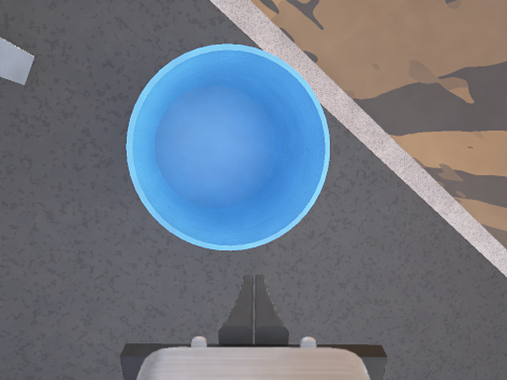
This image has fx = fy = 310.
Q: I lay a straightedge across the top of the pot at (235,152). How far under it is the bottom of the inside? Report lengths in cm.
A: 12 centimetres
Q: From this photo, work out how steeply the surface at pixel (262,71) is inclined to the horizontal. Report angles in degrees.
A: 90 degrees
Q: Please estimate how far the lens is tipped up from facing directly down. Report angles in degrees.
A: 15 degrees
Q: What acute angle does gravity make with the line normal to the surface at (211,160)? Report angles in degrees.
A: 0 degrees
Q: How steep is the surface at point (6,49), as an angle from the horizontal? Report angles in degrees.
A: 90 degrees
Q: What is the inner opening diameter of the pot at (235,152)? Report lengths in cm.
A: 13 centimetres
